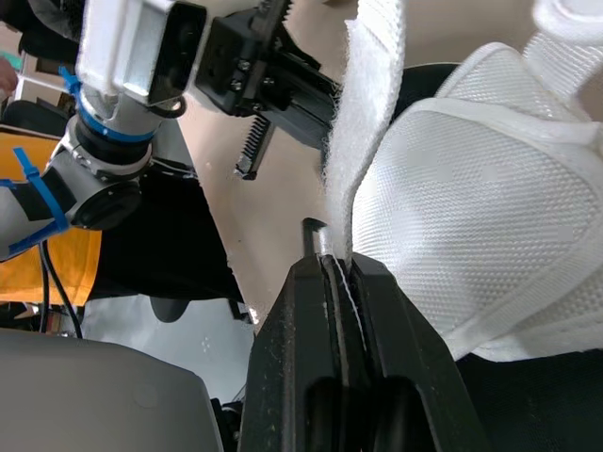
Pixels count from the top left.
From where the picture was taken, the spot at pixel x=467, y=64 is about 14.4 cm away.
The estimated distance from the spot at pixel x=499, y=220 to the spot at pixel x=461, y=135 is 3.6 cm.
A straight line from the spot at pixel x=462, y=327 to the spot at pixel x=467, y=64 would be 10.0 cm long.
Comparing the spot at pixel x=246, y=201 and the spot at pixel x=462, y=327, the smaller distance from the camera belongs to the spot at pixel x=462, y=327.
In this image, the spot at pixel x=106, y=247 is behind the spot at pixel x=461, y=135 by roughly 58.4 cm.
